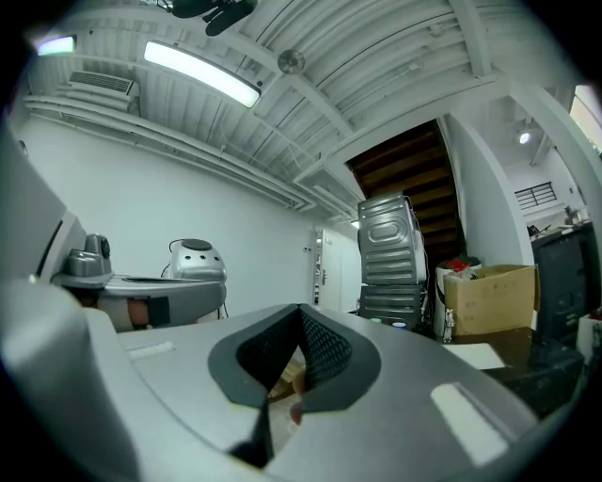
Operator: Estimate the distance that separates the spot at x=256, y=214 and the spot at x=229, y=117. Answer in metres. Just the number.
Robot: 1.42
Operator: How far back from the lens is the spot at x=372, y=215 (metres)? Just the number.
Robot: 1.29
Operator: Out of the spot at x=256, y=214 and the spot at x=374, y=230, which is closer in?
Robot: spot at x=374, y=230
